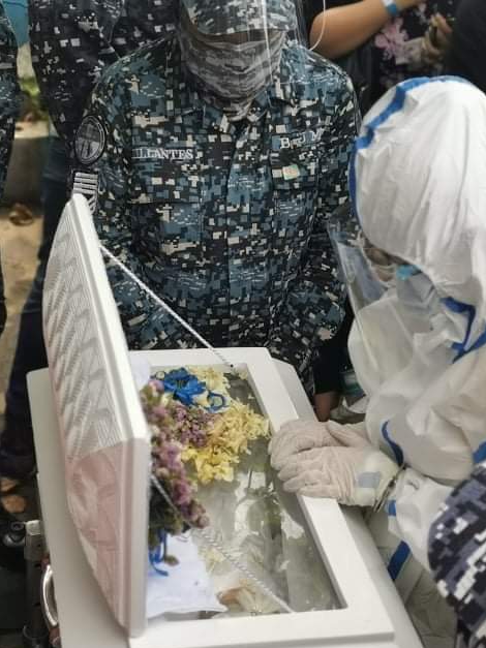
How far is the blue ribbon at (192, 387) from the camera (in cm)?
140.1
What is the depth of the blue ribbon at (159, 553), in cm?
104.8
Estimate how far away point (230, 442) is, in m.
1.322
